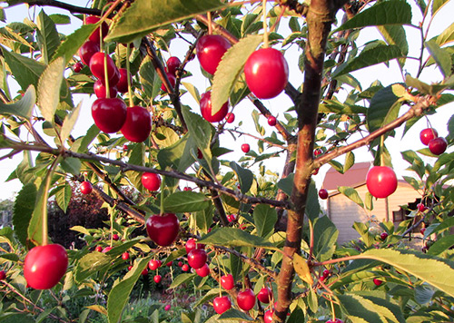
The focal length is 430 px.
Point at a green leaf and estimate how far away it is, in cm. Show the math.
Location: (231, 69)
Endpoints: (212, 112), (252, 34)
Apparent size = √((252 - 212)² + (112 - 34)²) = 88 px
Real size ≈ 3.6 cm
Distance = focal length · real size / apparent size = 430 · 3.6 / 88 = 17.6 cm
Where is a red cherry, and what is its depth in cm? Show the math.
Location: (266, 73)
Endpoints: (266, 98), (267, 48)
Apparent size = √((267 - 266)² + (98 - 48)²) = 50 px
Real size ≈ 2.2 cm
Distance = focal length · real size / apparent size = 430 · 2.2 / 50 = 18.9 cm
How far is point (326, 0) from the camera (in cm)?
16.4
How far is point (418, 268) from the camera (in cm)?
22.8
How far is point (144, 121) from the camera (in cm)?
26.0
